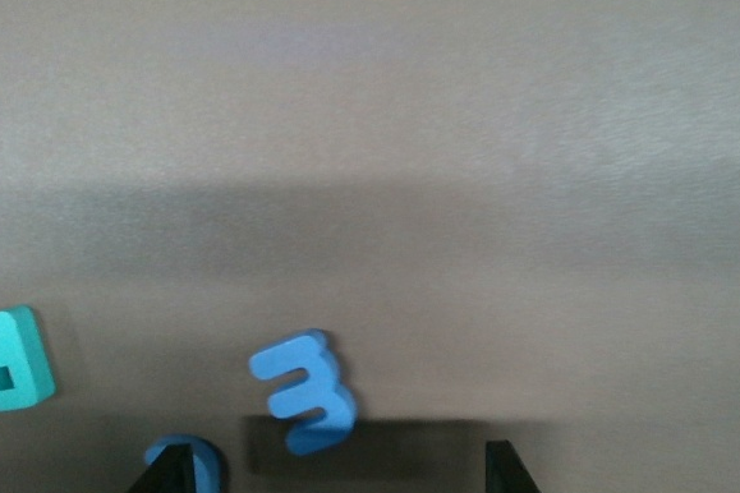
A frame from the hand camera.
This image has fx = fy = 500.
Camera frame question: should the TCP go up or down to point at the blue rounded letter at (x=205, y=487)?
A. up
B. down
B. down
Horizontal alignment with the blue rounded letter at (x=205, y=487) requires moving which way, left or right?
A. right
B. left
B. left
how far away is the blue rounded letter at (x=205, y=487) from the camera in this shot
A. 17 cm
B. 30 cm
A. 17 cm
